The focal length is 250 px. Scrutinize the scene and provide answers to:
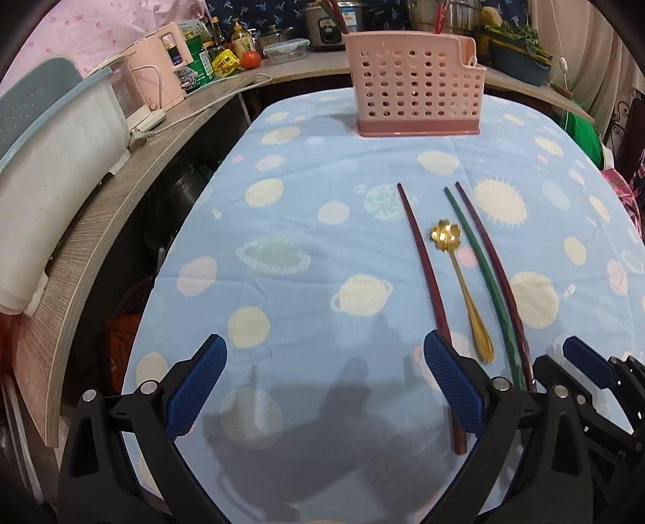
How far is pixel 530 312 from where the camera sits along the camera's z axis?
5.49 inches

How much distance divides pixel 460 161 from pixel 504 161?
0.07 m

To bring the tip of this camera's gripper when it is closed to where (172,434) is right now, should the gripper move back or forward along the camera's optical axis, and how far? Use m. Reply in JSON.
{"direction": "back", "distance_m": 0.078}

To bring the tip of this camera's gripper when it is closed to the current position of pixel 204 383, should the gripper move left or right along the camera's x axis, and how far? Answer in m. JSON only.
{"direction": "left", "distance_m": 0.047}

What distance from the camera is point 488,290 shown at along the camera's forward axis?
159mm

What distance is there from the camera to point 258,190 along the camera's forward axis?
0.27 metres

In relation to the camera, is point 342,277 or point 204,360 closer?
point 204,360

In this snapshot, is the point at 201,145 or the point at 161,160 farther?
the point at 201,145

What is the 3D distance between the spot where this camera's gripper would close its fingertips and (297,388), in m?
0.06

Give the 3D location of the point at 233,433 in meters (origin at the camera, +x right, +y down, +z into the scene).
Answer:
(-0.062, 0.120, 0.134)

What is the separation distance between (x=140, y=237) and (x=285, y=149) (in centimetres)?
46.2

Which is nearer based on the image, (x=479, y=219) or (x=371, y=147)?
(x=479, y=219)

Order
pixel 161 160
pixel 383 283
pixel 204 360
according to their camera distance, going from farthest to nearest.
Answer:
1. pixel 161 160
2. pixel 383 283
3. pixel 204 360

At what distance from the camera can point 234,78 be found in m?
0.48

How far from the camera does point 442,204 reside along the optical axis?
0.697ft

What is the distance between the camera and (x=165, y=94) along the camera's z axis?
1.403 feet

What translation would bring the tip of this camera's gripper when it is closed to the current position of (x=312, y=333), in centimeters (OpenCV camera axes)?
(-0.7, 1.6, 3.8)

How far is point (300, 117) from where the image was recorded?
378 mm

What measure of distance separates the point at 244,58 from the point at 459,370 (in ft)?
3.17

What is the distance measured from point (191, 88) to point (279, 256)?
29.04 inches

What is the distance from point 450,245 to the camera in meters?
0.18

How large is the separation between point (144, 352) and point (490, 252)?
1.065 ft

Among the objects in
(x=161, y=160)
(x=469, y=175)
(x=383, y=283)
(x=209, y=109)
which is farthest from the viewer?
(x=209, y=109)

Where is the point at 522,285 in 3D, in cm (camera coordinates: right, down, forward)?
(16.2, 1.9, 15.3)

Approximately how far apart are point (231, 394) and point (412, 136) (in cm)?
34.7

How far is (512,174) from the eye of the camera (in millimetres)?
218

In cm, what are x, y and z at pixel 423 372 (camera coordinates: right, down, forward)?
(6.5, 7.2, 14.0)
